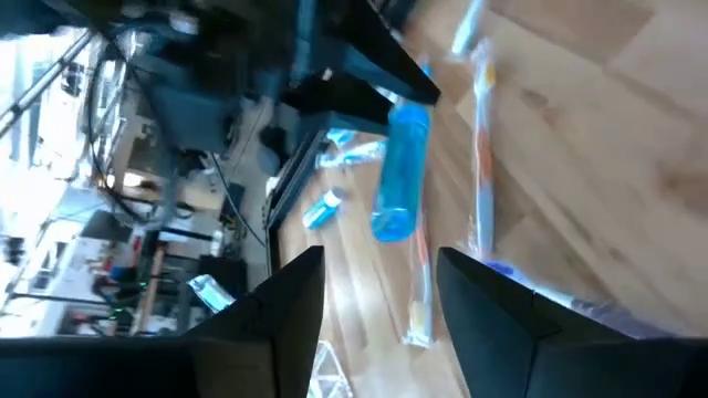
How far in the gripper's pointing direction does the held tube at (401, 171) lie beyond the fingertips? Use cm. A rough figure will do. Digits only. 7
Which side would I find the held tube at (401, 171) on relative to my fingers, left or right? right
